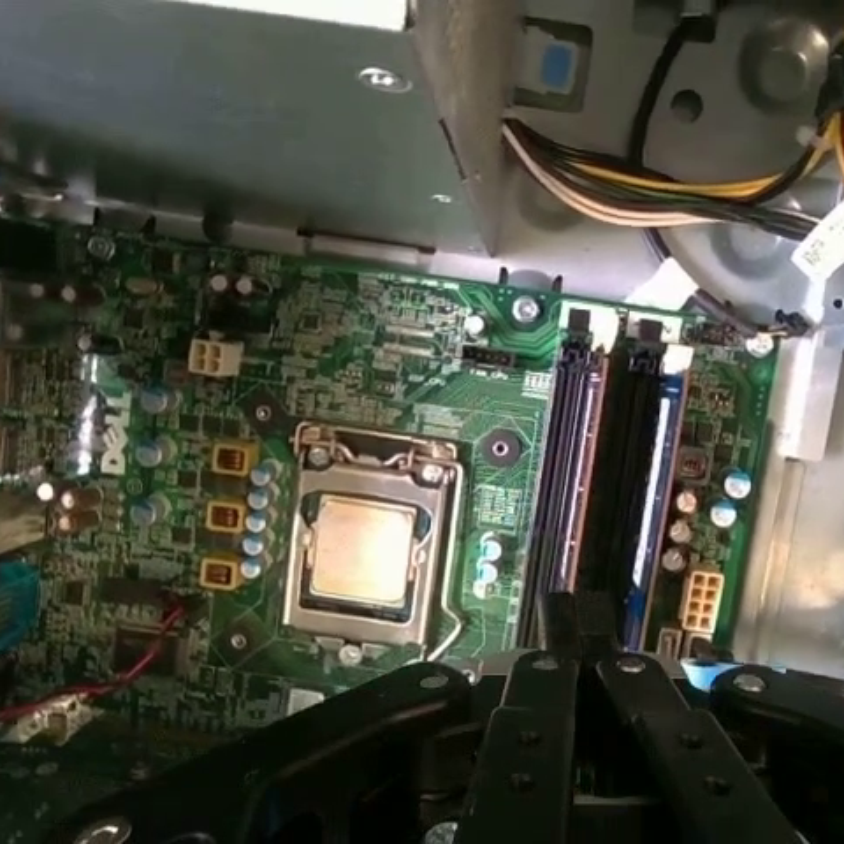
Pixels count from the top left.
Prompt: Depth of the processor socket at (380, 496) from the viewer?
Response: 21.4 cm

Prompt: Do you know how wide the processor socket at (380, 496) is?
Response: 5.0 cm

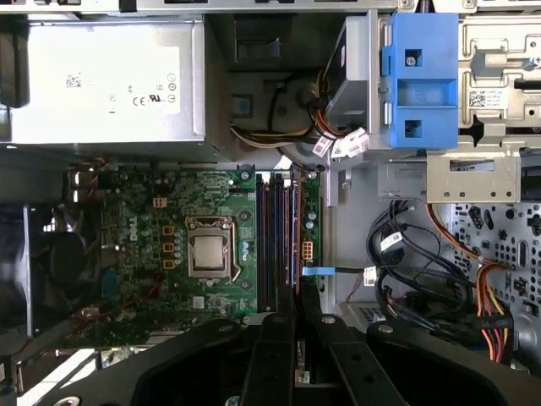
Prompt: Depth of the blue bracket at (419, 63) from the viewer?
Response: 20.4 cm

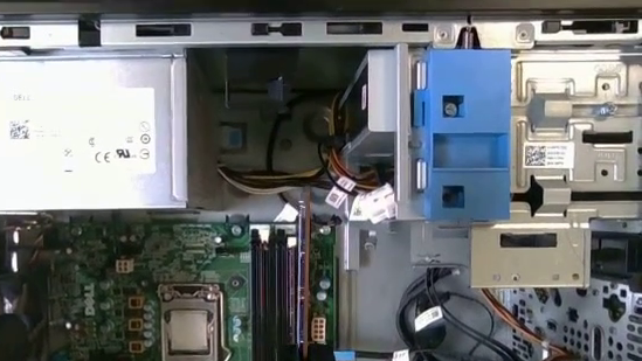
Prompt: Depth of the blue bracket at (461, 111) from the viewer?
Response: 22.3 cm

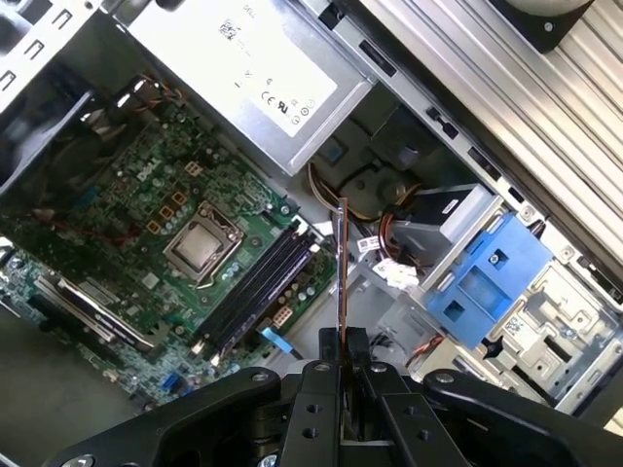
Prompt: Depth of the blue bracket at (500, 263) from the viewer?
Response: 24.7 cm

